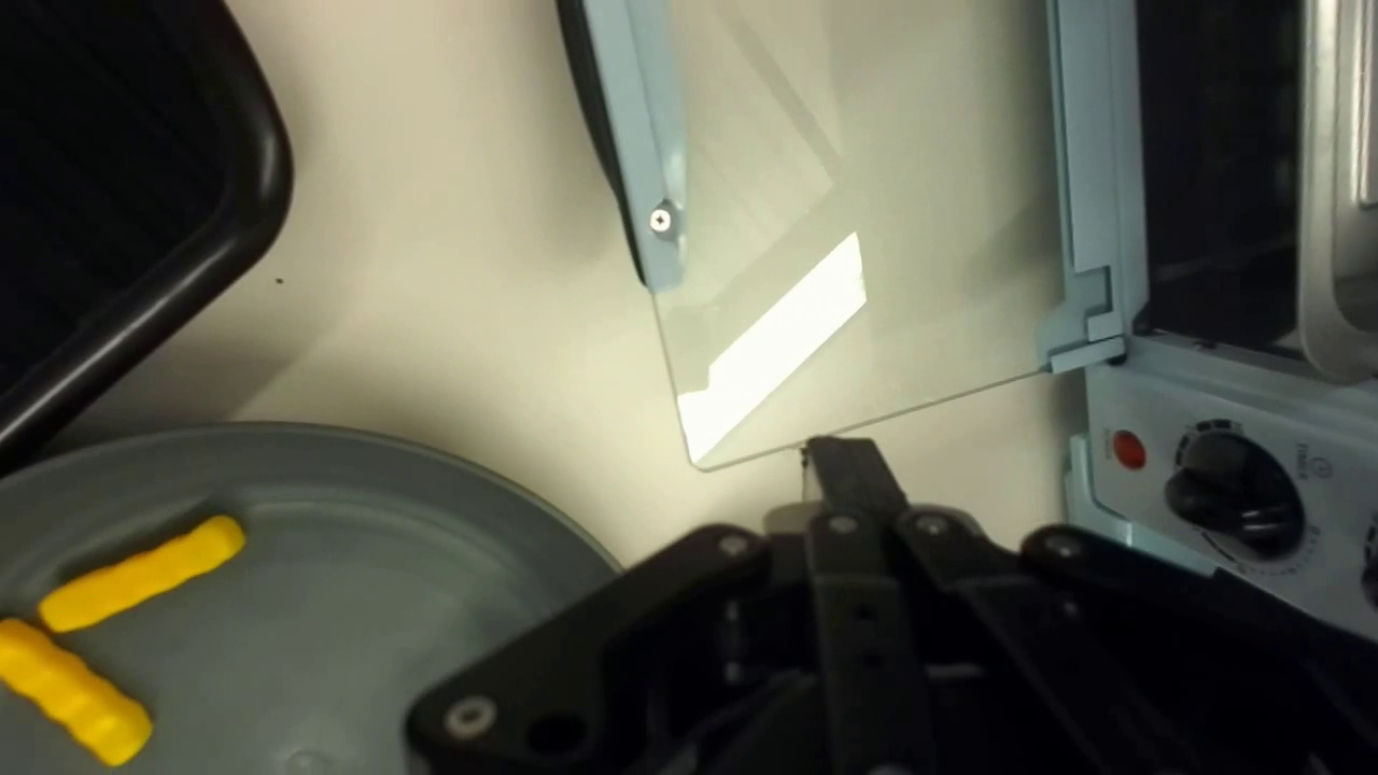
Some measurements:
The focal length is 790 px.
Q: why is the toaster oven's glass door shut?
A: it isn't shut, it's open
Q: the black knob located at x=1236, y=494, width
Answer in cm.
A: Roughly 3.6 cm.
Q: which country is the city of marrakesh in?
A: morocco
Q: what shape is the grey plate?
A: round
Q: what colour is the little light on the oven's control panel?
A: red
